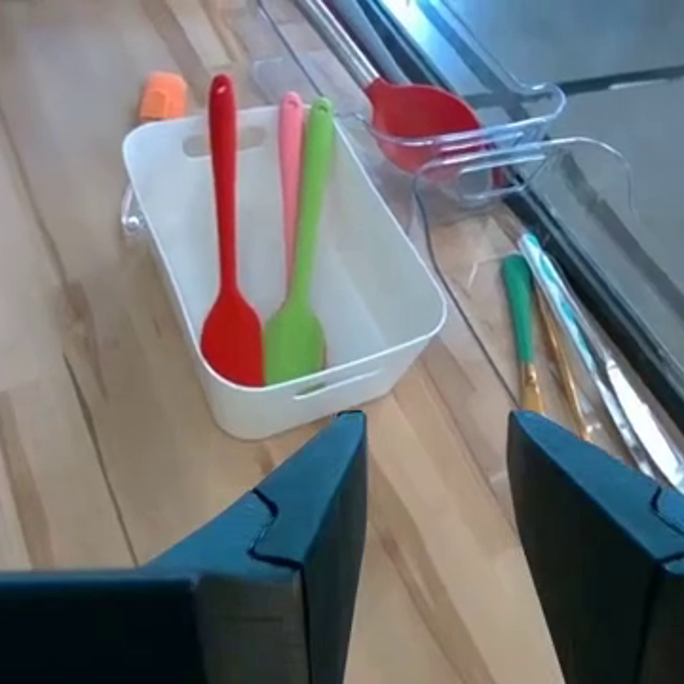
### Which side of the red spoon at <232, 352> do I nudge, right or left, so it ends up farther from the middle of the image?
Right

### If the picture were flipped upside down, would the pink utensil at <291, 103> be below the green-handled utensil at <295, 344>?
Yes

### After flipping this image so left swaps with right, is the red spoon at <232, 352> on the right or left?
Right

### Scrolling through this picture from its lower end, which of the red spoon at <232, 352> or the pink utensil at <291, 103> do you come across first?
The red spoon

